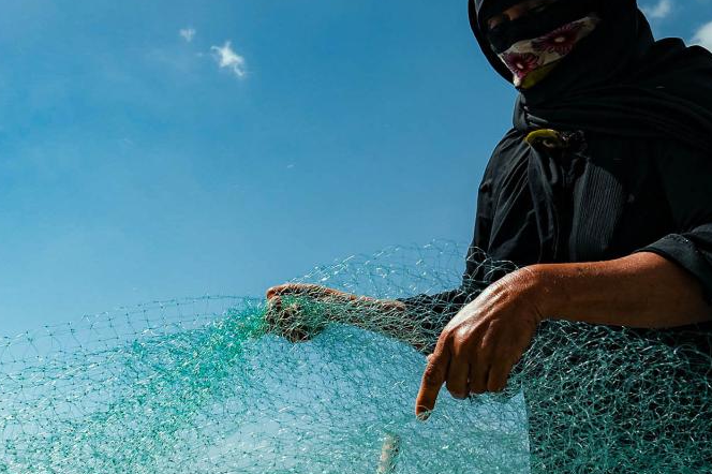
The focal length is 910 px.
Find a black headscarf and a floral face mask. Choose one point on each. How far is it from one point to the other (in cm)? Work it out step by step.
Black headscarf: pixel (686, 115), depth ~ 106.8 cm
Floral face mask: pixel (545, 50), depth ~ 116.1 cm
Difference across the image ~ 17.7 cm
Depth difference = 116.1 - 106.8 = 9.3 cm
Straight-line distance = sqrt(difference across the image**2 + depth difference**2) = sqrt(17.7**2 + 9.3**2) = 20.0 cm
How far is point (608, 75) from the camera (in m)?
1.153
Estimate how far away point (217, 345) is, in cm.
115.9
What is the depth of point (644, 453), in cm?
94.1
